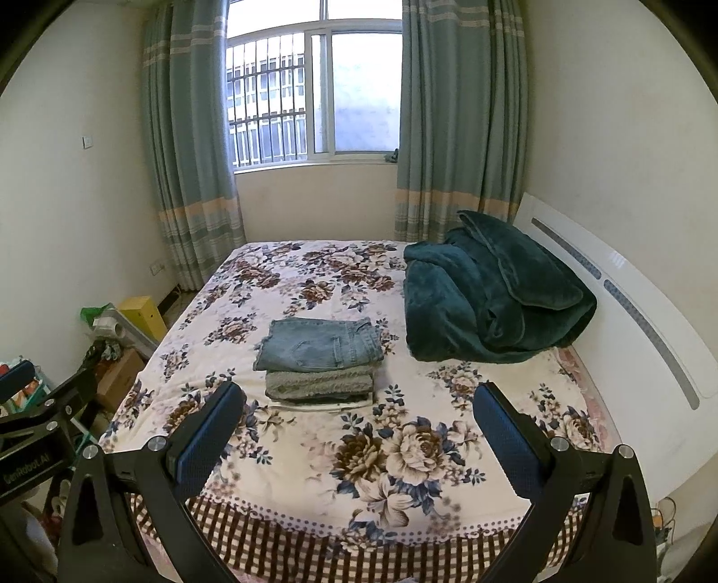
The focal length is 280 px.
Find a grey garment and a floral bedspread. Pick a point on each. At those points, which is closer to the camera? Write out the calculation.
Grey garment: pixel (300, 345), depth ≈ 75.9 cm
Floral bedspread: pixel (402, 472), depth ≈ 65.5 cm
Compare the depths: 65.5 < 75.9
Answer: floral bedspread
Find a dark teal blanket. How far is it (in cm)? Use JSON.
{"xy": [484, 296], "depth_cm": 99.2}
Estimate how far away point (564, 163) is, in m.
1.098
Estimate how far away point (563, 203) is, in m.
1.167
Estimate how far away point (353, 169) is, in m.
1.766
